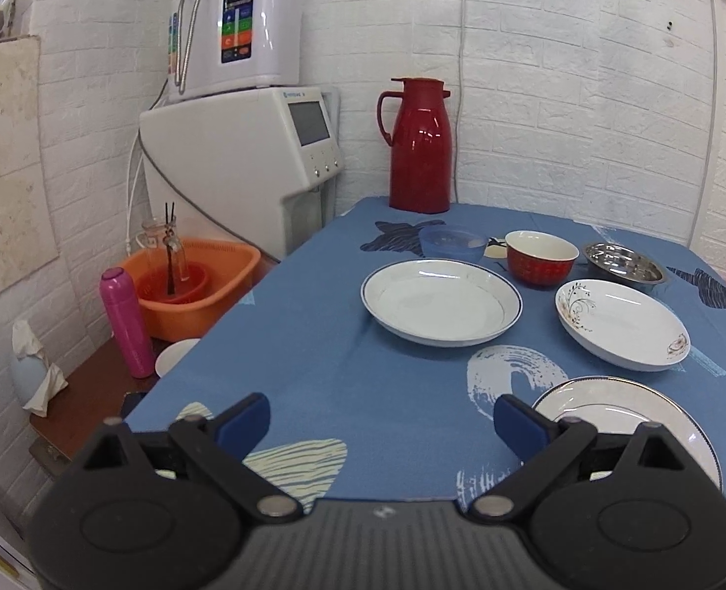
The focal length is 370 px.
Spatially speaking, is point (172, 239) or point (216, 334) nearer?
point (216, 334)

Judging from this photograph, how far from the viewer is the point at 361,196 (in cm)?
87.6

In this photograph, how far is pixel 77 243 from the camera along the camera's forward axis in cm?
65.3

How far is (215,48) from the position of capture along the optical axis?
58.9 cm

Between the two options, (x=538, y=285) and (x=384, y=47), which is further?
(x=384, y=47)

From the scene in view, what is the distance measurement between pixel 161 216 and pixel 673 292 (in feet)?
3.09

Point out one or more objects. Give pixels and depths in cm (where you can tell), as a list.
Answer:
- flowered white plate (622, 324): 35.9 cm
- steel bowl (624, 266)
- blue-rimmed white plate (441, 301): 40.3 cm
- pink bottle (126, 324): 50.2 cm
- orange basin (198, 286)
- flat silver-rimmed plate (634, 415): 22.9 cm

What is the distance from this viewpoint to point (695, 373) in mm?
274

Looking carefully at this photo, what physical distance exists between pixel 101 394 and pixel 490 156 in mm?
902

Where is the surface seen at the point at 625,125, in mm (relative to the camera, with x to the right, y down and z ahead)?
(573, -388, 605)

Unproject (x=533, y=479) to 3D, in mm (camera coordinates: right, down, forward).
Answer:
(34, 38, 63)

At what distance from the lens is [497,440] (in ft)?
0.80

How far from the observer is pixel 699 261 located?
56.7 centimetres

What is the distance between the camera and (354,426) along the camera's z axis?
261mm

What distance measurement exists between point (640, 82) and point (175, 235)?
1039 mm

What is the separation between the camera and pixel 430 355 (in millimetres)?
332

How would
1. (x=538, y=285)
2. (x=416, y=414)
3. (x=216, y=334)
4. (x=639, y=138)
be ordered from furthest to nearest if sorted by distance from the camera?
1. (x=639, y=138)
2. (x=538, y=285)
3. (x=216, y=334)
4. (x=416, y=414)

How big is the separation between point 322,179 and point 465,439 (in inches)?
23.74
